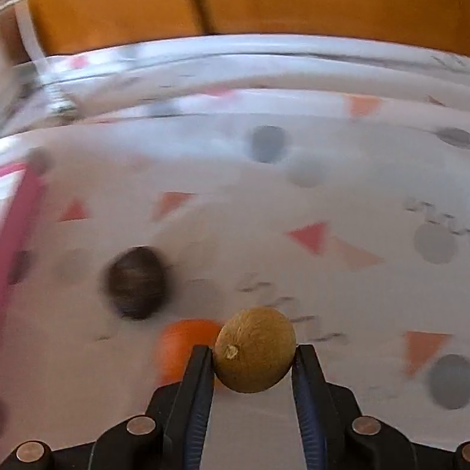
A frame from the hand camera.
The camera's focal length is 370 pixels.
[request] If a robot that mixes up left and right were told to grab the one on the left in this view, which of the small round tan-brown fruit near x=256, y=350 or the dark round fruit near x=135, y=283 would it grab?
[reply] the small round tan-brown fruit
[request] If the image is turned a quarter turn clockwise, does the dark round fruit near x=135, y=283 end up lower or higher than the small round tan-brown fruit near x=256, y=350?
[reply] higher
